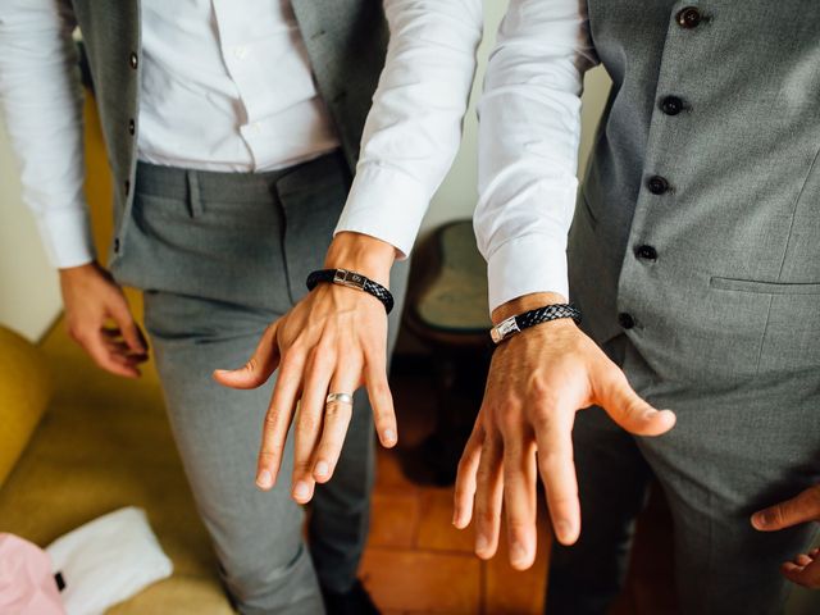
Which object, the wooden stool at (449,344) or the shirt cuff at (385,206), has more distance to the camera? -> Farther: the wooden stool
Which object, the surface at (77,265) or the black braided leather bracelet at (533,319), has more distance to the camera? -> Farther: the surface at (77,265)
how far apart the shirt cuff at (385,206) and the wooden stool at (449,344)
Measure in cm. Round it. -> Straight line: 76 cm.
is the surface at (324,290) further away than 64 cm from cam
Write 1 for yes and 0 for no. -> 1
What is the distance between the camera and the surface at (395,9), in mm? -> Its depth is about 1111 mm.
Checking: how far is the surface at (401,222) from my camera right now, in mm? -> The surface at (401,222) sits about 1025 mm away.
